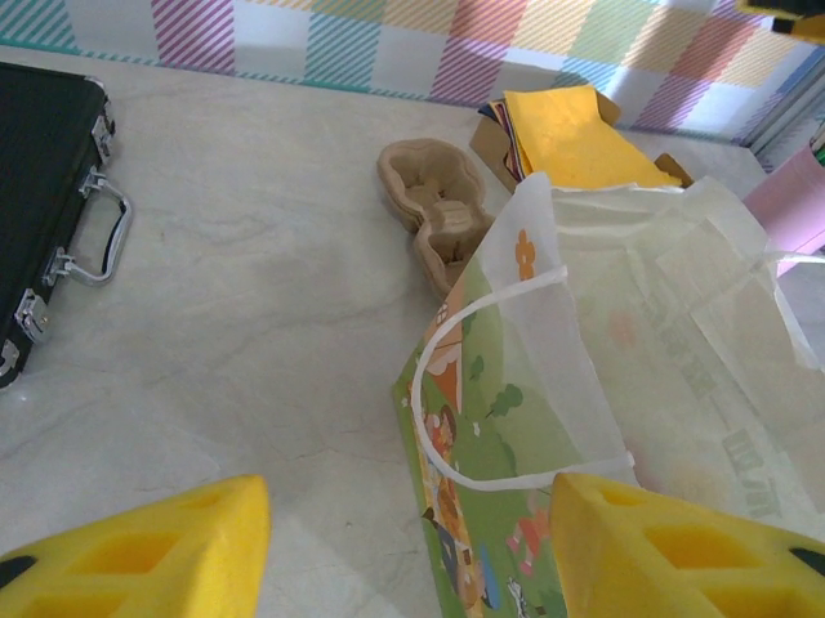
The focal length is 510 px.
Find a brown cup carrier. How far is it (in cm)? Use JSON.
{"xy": [433, 183], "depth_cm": 57.3}
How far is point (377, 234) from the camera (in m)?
0.538
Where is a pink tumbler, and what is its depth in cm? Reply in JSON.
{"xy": [789, 200], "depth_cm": 57.5}
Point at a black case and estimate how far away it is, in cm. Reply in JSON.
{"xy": [56, 115], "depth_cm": 43.5}
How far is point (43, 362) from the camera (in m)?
0.385
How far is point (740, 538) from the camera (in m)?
0.066
